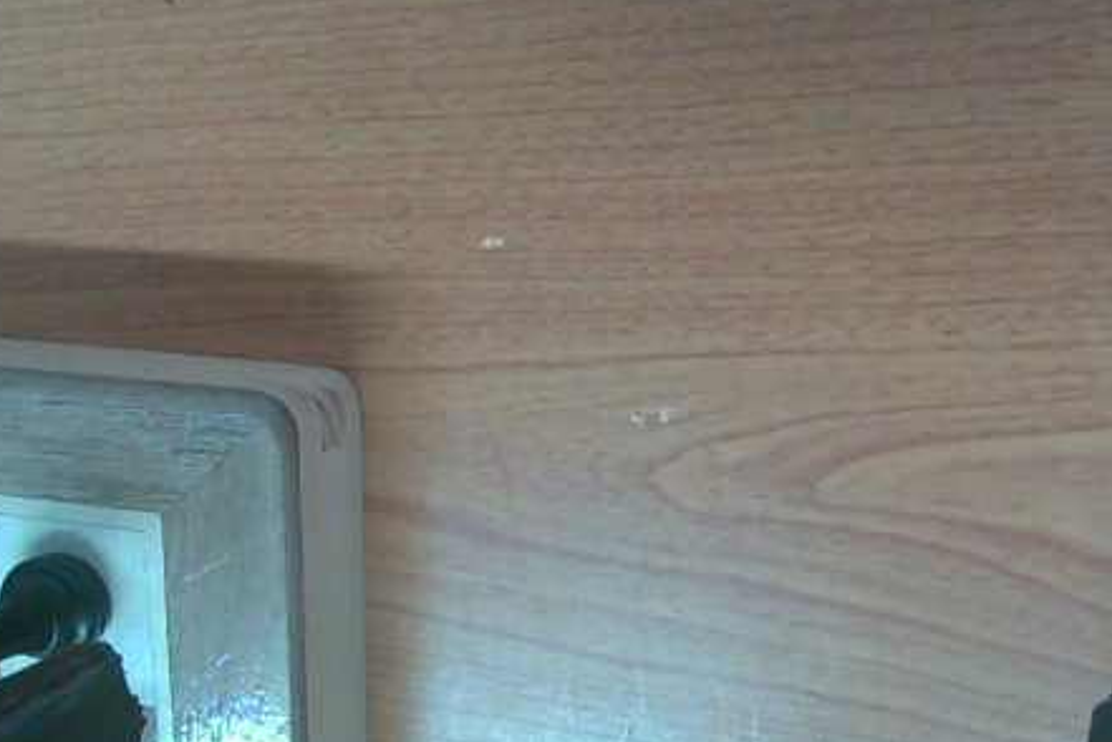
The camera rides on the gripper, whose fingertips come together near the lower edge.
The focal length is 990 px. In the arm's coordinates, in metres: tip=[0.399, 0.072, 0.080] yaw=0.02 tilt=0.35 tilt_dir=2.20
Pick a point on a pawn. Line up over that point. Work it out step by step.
Pawn: at (56, 609)
Where the gripper would land: (709, 512)
Offset right in the picture: about -0.096 m
Offset up in the picture: about -0.013 m
Picture right, in the arm's axes = (cos(yaw), sin(yaw)) = (cos(0.02), sin(0.02)) = (1.000, 0.020)
Picture up, in the arm's axes = (-sin(yaw), cos(yaw)) = (-0.020, 1.000)
Move = offset right * picture right + offset up * picture up = -0.096 * (1.000, 0.020) + (-0.013) * (-0.020, 1.000) = (-0.096, -0.015) m
Target = tip + move = (0.399, 0.072) + (-0.096, -0.015) = (0.303, 0.057) m
Length of the move = sqrt((-0.096)^2 + (-0.015)^2) = 0.097 m
Already lined up (within 0.02 m)? 0.097 >= 0.02, so no
